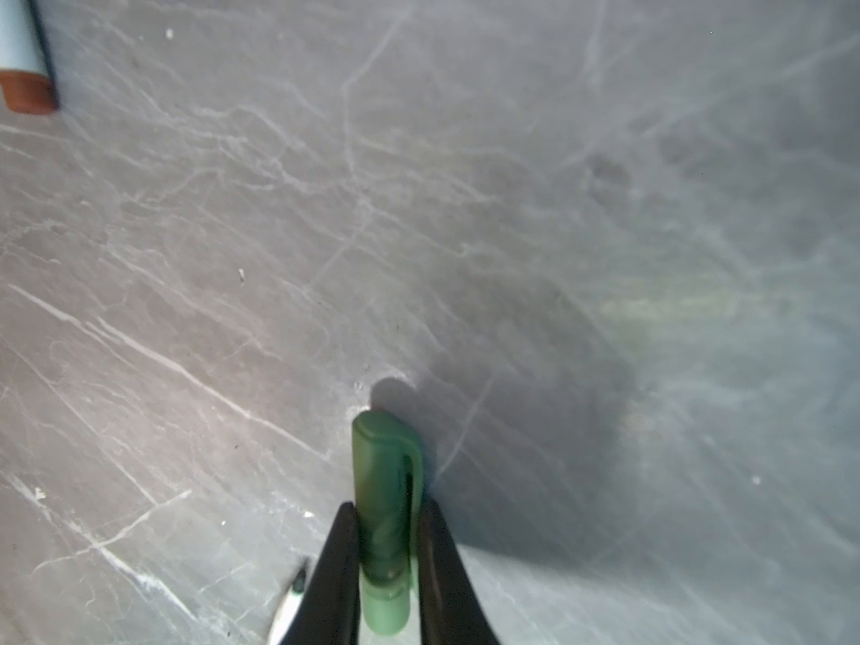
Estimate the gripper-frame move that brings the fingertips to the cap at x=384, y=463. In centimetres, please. Left: 0.2cm, up: 2.3cm, back: 0.3cm.
